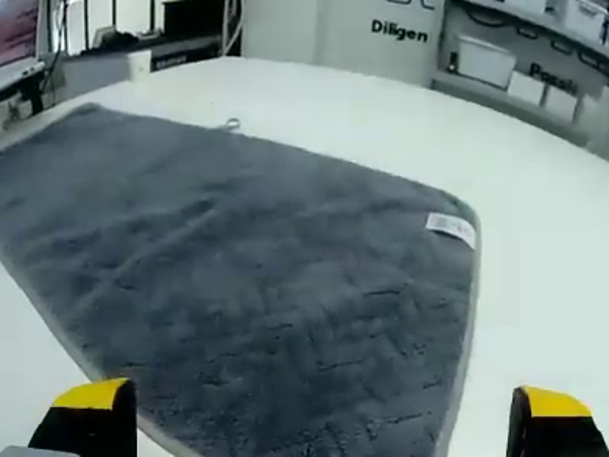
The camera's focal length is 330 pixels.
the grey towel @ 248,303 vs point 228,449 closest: point 228,449
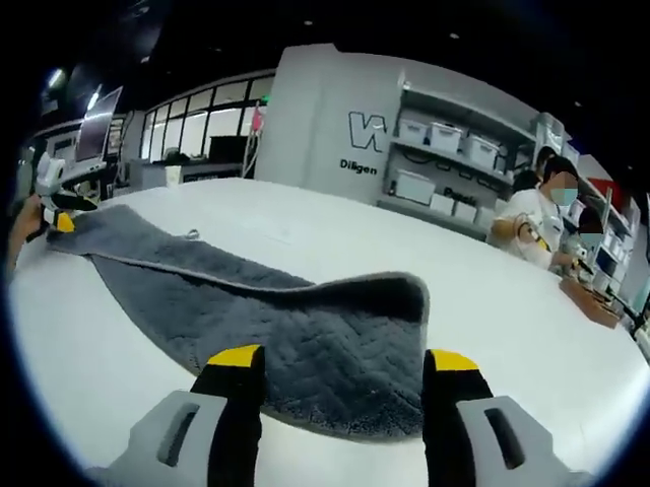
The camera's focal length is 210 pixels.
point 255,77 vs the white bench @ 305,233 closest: the white bench @ 305,233
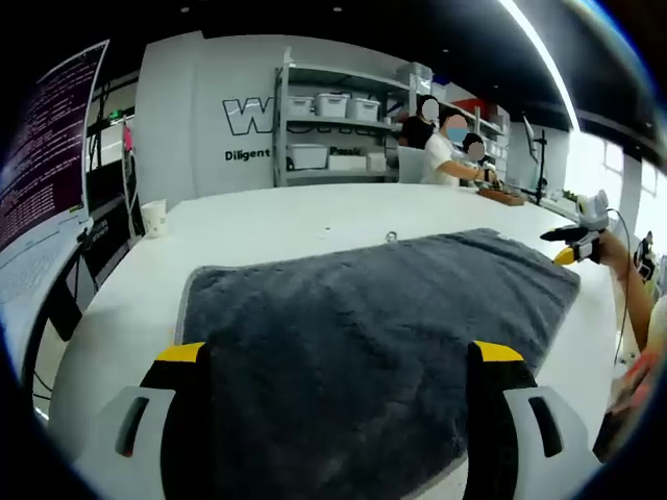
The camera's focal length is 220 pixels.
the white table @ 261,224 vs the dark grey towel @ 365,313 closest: the dark grey towel
